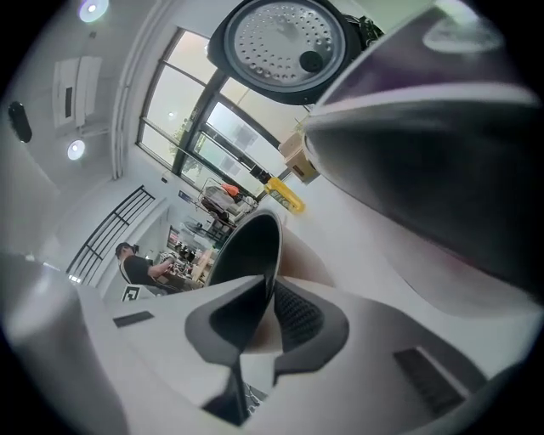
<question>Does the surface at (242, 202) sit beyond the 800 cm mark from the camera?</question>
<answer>nope</answer>
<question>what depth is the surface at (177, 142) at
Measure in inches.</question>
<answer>104.2 in</answer>
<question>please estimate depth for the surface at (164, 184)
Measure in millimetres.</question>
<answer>3223 mm</answer>
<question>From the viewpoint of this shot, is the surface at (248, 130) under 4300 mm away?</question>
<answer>yep</answer>
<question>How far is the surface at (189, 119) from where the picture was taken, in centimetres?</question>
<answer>225.8 cm</answer>
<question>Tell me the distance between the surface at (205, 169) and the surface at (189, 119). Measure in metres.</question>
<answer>1.334 m</answer>
